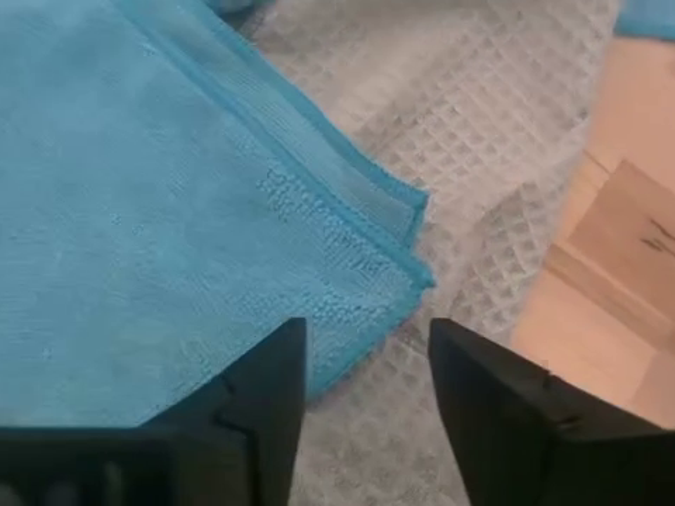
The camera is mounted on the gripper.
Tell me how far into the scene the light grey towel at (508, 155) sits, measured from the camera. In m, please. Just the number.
0.174
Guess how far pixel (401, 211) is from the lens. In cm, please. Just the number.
15.0
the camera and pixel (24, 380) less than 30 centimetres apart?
yes
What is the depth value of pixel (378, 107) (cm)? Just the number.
16.8
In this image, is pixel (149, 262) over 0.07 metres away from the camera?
yes
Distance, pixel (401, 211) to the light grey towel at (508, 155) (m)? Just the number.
0.055
